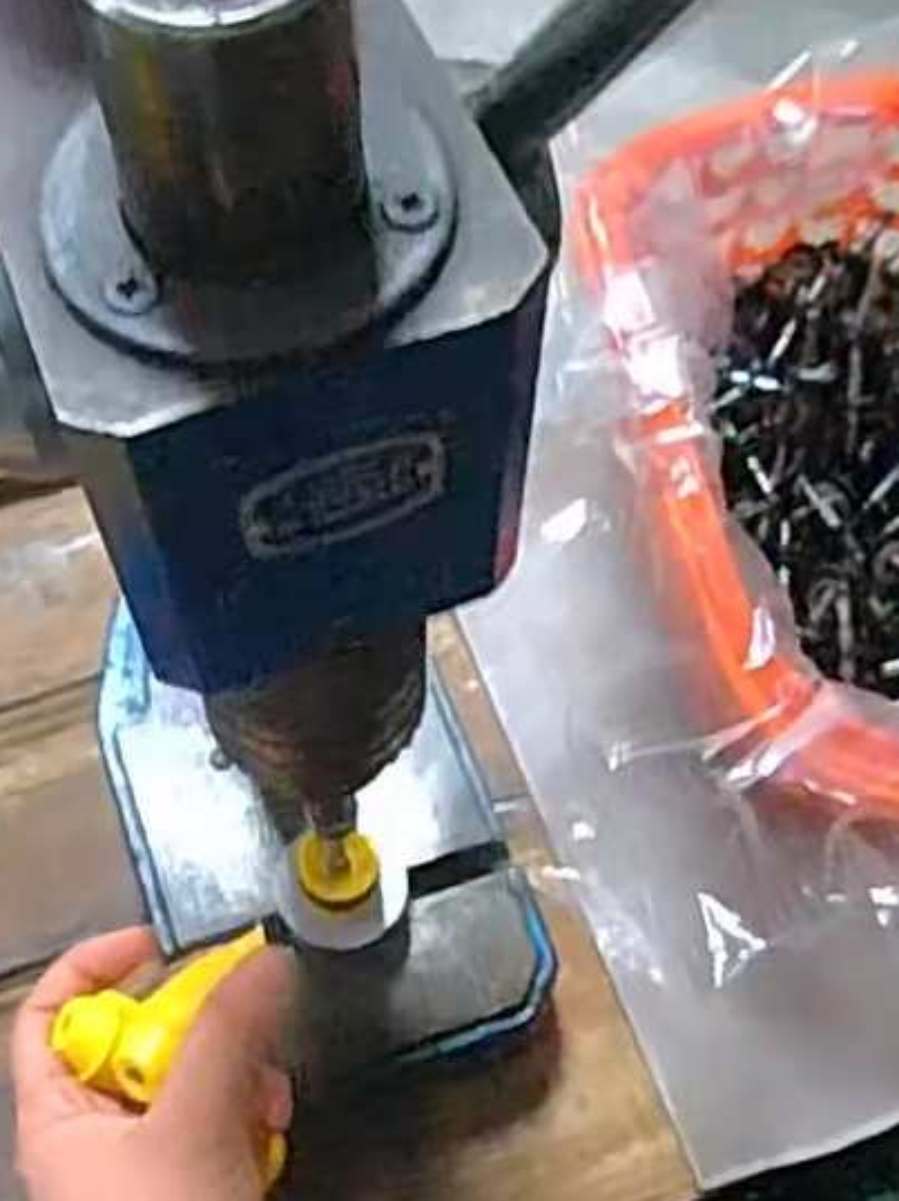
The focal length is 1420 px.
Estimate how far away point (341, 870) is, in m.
0.433
